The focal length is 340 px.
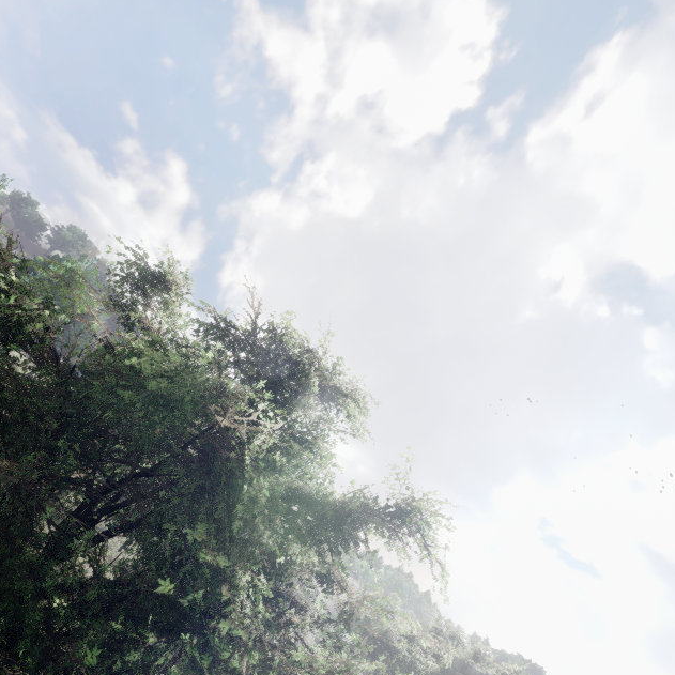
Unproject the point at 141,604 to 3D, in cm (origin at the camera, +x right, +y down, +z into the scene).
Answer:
(-219, 298, 379)

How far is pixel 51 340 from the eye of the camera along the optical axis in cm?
386

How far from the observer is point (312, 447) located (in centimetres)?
477

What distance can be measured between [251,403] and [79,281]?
2440 millimetres

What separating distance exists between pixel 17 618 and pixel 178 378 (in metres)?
2.10

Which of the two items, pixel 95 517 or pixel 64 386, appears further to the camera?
pixel 95 517

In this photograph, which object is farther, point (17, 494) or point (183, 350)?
point (183, 350)

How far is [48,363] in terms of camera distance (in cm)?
433

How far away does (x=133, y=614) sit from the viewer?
3.68m

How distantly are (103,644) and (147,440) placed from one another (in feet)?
6.81

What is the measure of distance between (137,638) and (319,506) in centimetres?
187

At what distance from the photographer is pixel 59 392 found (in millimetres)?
3808

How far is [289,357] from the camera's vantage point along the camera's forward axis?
3.98 meters

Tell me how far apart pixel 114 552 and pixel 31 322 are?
26595 millimetres

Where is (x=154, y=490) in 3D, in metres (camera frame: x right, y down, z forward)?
(-2.23, 1.86, 4.14)

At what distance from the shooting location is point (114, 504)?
4.63 meters

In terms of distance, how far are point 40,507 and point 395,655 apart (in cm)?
2094

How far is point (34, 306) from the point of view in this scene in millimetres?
3386

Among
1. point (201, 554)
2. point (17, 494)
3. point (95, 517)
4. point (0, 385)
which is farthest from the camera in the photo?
point (95, 517)

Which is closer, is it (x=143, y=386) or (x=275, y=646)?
(x=143, y=386)

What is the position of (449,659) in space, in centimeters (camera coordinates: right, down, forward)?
(499, 1443, 1523)

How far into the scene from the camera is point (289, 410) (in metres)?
4.38

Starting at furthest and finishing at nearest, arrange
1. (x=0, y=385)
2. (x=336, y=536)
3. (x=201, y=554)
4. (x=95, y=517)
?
1. (x=95, y=517)
2. (x=336, y=536)
3. (x=0, y=385)
4. (x=201, y=554)
